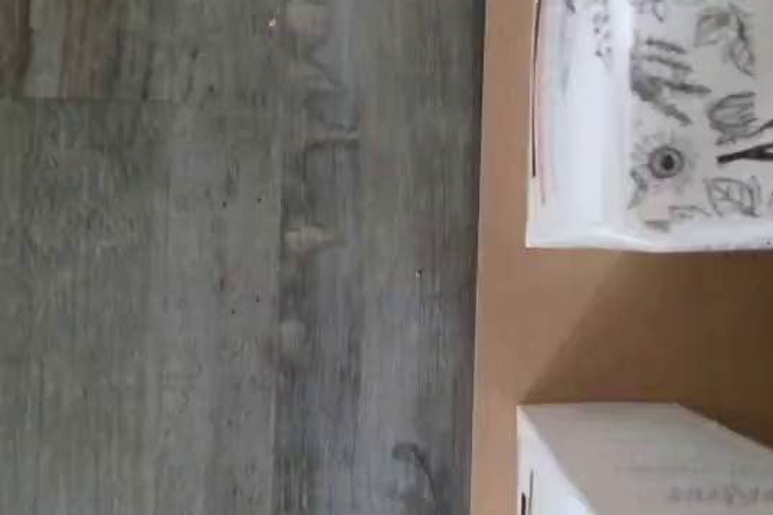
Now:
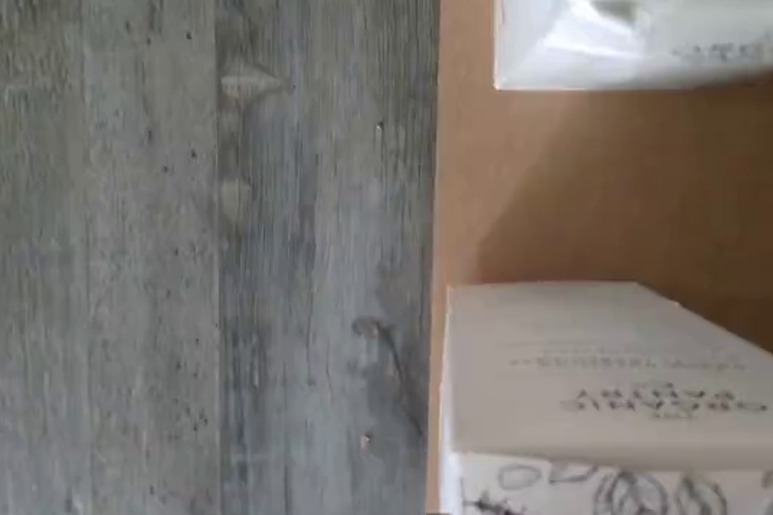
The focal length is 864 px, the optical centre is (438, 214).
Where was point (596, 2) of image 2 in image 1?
[646, 221]
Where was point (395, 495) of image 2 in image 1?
out of view
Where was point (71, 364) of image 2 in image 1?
[139, 489]
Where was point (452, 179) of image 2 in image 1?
[491, 322]
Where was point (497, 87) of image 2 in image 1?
[527, 245]
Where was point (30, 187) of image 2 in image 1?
[114, 329]
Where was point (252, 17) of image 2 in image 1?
[312, 184]
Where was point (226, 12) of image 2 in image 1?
[291, 179]
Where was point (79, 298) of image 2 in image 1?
[151, 428]
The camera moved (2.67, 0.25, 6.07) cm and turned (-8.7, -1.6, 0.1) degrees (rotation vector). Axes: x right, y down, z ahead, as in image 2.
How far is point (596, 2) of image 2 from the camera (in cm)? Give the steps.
Same point in image 1: (646, 221)
Lens distortion: small
With the camera's turn undone = (646, 221) rotated by (8.7, 1.6, -0.1) degrees = (674, 88)
Parallax in y = 88 − 2 = 86 px
Pixels from centre = 88 − 214 = -126 px
Depth = (focal length × move down − pixels from centre × move ahead) ÷ parallax = (864 × 0.25 − (-126) × 6.07) ÷ 86 = (216 − (-764.82)) ÷ 86 = 980.82 ÷ 86 = 11.4 cm
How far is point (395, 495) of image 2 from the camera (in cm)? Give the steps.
Same point in image 1: out of view, so can't triangulate
Depth ≈ 38.2 cm
